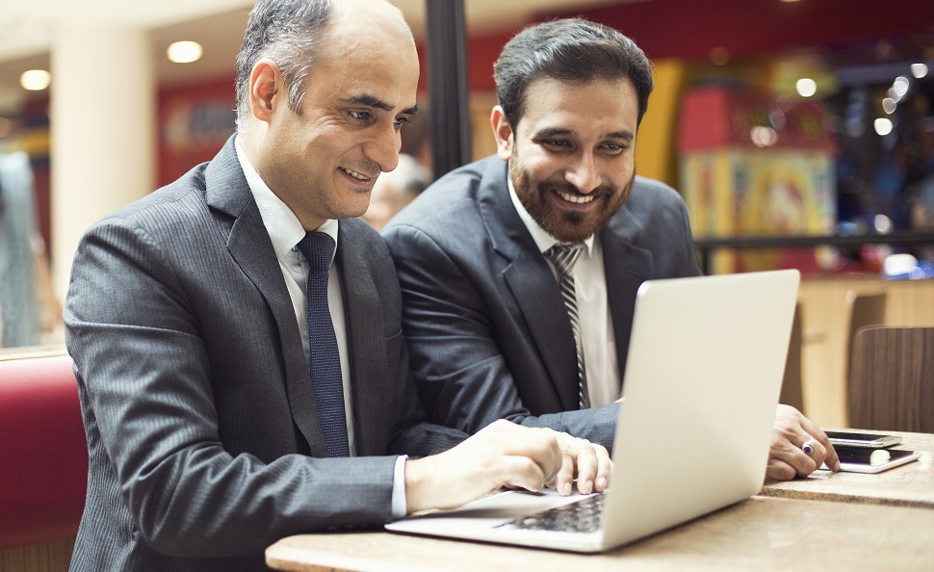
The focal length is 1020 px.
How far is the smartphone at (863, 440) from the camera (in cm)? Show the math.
Edge pixels: (828, 438), (901, 441)
Real size across the line of sight ≈ 11.6 cm
Apparent size = √((901 − 828)² + (441 − 438)²) = 73 px
Distance from the camera = focal length × real size / apparent size = 1020 × 11.6 / 73 = 162.1 cm
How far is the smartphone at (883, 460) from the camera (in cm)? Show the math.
Edge pixels: (834, 449), (921, 454)
Real size across the line of sight ≈ 12.5 cm
Apparent size = √((921 − 834)² + (454 − 449)²) = 87 px
Distance from the camera = focal length × real size / apparent size = 1020 × 12.5 / 87 = 146.6 cm
